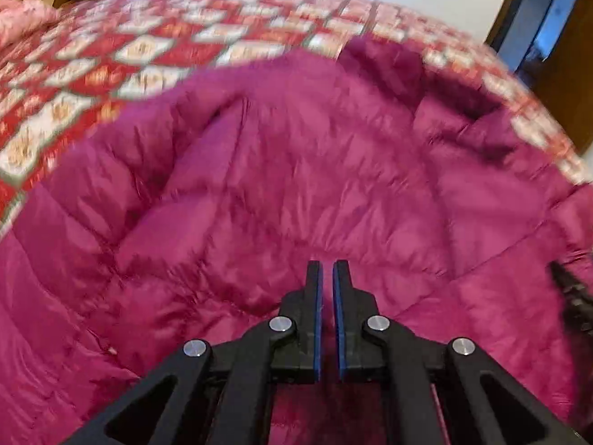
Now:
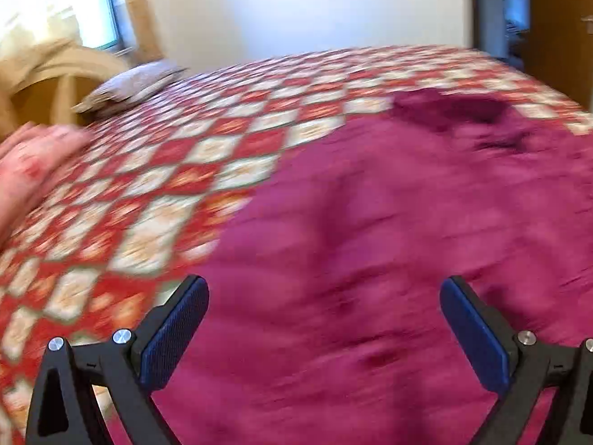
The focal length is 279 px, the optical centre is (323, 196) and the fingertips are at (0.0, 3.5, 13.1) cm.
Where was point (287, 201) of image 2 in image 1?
[135, 127]
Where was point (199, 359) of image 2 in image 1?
[4, 298]
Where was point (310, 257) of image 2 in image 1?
[123, 214]
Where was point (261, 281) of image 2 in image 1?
[64, 228]
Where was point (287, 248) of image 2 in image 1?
[102, 193]
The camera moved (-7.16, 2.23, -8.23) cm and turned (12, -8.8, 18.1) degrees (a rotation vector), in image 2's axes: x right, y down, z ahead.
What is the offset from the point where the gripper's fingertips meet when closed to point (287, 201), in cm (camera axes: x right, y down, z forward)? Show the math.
Same point in image 1: (135, 127)
Lens distortion: too large to triangulate
Depth ≈ 24.3 cm
Right of the camera = (x - centre x) * depth / focal length = (287 - 323) * 24.3 / 279 = -3.1 cm
Down from the camera = (y - centre y) * depth / focal length = (201 - 196) * 24.3 / 279 = 0.4 cm
Offset = (right, down, depth) - fingertips = (-3.1, 0.4, 24.3) - (0.0, 3.5, 13.1) = (-3.1, -3.1, 11.2) cm
Between the fingers? no
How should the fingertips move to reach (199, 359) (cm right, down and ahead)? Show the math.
Same point in image 1: (4, 298)
Lens distortion: too large to triangulate
Depth ≈ 16.5 cm
Right of the camera ≈ -9.1 cm
Down from the camera ≈ 11.9 cm
Offset = (right, down, depth) - fingertips = (-9.1, 11.9, 16.5) - (0.0, 3.5, 13.1) = (-9.1, 8.4, 3.4) cm
Between the fingers? no
